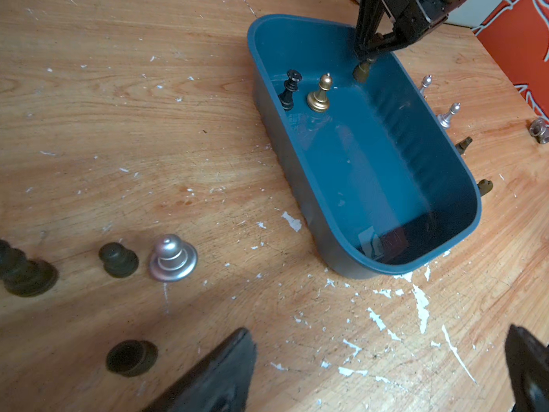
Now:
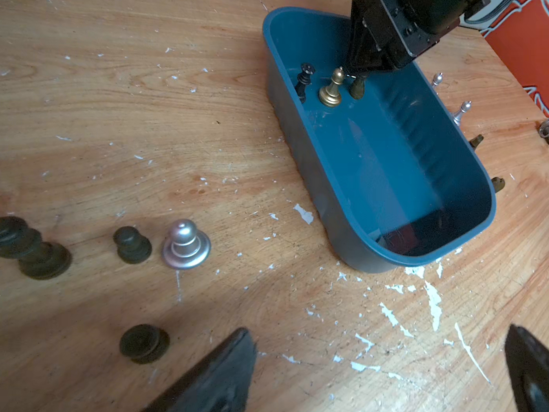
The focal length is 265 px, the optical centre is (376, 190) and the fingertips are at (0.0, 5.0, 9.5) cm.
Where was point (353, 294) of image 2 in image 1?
[341, 300]
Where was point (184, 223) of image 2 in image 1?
[169, 239]
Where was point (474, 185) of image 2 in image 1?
[461, 189]
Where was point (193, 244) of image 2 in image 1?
[179, 257]
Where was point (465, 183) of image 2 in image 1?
[452, 187]
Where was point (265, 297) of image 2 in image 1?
[253, 306]
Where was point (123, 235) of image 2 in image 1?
[109, 252]
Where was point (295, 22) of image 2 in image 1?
[282, 29]
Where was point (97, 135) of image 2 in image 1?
[81, 149]
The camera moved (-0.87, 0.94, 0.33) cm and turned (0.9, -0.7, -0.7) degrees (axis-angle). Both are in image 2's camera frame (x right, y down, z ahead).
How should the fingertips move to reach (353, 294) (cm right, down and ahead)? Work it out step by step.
Match in image 1: (341, 300)
Lens distortion: small
With the camera's turn undone = (341, 300) rotated by (-0.9, 0.7, 0.7) degrees = (343, 304)
Parallax in x = 343 − 353 = -10 px
Pixels from centre = 343 − 376 = -33 px
Depth = (focal length × move right − pixels from centre × move ahead) ÷ parallax = (265 × (-0.87) − (-33) × 0.33) ÷ (-10) = (-230.55 − (-10.89)) ÷ (-10) = -219.66 ÷ (-10) = 22.0 cm
Right of the camera ≈ -2.0 cm
Down from the camera ≈ 8.1 cm
From the fingertips = (right, down, depth) − fingertips = (-2.0, 8.1, 22.0) − (0.0, 5.0, 9.5) = (-2.0, 3.1, 12.5) cm
Between the fingers? no
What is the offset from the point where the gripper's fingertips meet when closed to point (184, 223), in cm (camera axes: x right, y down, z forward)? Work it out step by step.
Match in image 1: (169, 239)
Lens distortion: small
With the camera's turn undone = (169, 239) rotated by (-0.9, 0.7, 0.7) degrees = (173, 240)
Parallax in y = 240 − 223 = 17 px
Pixels from centre = 240 − 190 = 50 px
Depth = (focal length × move down − pixels from centre × move ahead) ÷ parallax = (265 × 0.94 − 50 × 0.33) ÷ 17 = (249.1 − 16.5) ÷ 17 = 232.6 ÷ 17 = 13.7 cm
Right of the camera ≈ -10.1 cm
Down from the camera ≈ 1.6 cm
From the fingertips = (right, down, depth) − fingertips = (-10.1, 1.6, 13.7) − (0.0, 5.0, 9.5) = (-10.1, -3.4, 4.2) cm
Between the fingers? no
